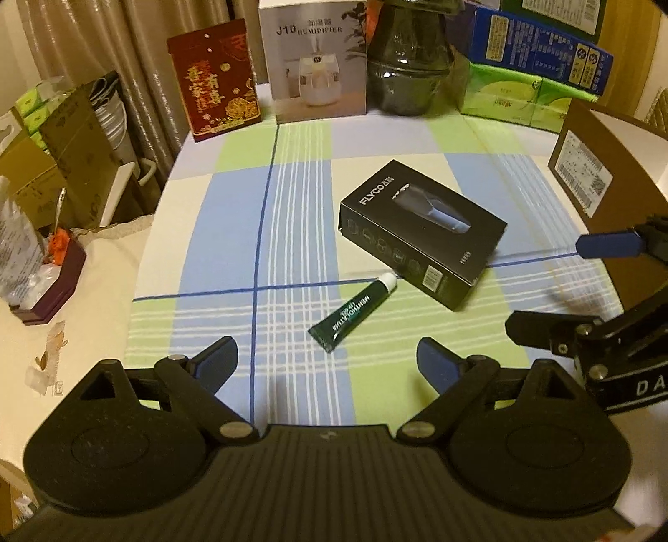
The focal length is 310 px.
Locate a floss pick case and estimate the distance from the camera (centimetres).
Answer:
I can't find the floss pick case in this picture.
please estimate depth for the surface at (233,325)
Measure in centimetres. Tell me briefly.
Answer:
Roughly 24.0 cm from the viewpoint.
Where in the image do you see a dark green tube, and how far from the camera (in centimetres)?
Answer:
(355,313), 23.3 cm
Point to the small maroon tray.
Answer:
(61,292)
